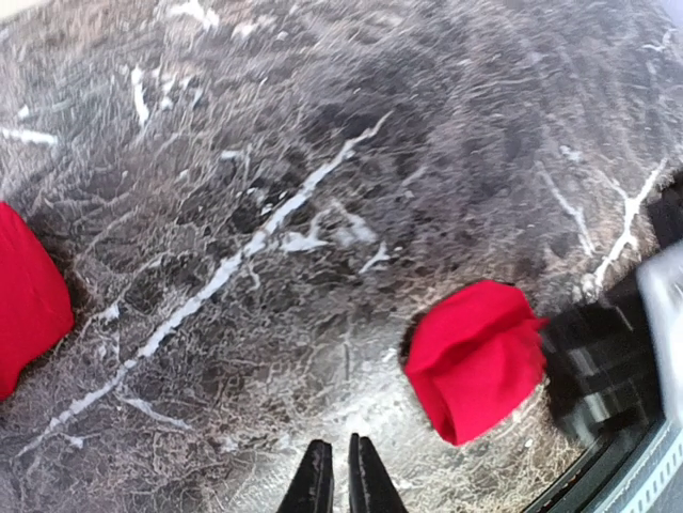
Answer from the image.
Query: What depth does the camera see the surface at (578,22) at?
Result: 23.5 centimeters
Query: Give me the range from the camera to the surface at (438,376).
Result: 15.1 centimeters
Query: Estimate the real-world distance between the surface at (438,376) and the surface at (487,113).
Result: 15.3 centimeters
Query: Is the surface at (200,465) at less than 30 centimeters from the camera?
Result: yes
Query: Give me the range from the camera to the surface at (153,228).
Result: 15.8 centimeters
